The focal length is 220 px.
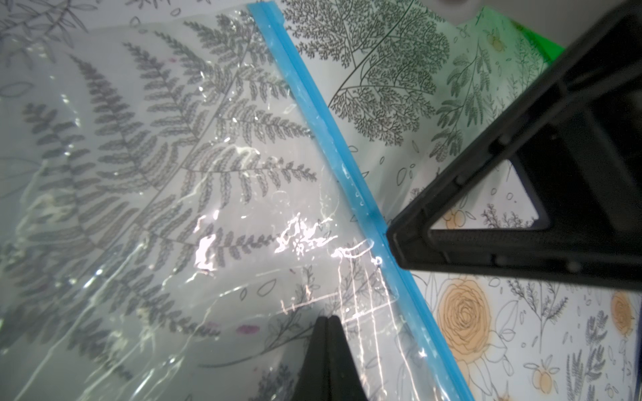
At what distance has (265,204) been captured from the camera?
0.099 meters

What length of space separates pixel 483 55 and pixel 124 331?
251 mm

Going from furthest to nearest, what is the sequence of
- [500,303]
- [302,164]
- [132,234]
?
[500,303]
[302,164]
[132,234]

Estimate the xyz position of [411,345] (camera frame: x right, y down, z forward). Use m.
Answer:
(0.042, 0.067, 0.111)

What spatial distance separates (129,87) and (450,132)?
16.6 centimetres

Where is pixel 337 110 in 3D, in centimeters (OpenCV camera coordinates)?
(0.7, -4.3, 11.9)

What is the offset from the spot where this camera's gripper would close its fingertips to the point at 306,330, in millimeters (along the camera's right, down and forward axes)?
(-8, 2, 0)

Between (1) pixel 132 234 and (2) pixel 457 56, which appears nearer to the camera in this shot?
(1) pixel 132 234

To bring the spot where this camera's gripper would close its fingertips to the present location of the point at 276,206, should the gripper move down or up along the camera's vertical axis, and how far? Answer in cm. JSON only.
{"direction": "up", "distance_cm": 4.7}

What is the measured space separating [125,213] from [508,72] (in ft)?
0.833

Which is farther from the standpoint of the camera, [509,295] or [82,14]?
[509,295]

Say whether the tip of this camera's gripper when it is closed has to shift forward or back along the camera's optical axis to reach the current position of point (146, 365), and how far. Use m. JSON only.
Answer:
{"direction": "back", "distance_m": 0.019}

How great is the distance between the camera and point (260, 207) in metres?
0.098

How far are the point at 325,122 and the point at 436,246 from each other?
7.4 cm

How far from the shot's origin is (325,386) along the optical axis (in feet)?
0.212

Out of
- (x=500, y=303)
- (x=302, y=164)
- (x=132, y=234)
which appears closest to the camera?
(x=132, y=234)

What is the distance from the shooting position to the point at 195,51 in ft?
0.326

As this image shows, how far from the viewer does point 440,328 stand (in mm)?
117

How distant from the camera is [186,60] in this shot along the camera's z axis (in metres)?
0.097

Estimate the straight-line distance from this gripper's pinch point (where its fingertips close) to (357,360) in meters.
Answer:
0.023

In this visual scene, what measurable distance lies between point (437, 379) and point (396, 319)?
36 mm

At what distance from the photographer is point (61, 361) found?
0.231 ft

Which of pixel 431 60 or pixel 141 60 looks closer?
pixel 141 60

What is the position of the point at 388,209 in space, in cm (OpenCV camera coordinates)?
(3.4, 0.5, 11.9)

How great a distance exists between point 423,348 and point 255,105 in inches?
5.41

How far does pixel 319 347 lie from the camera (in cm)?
7.6

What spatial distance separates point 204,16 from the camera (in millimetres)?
103
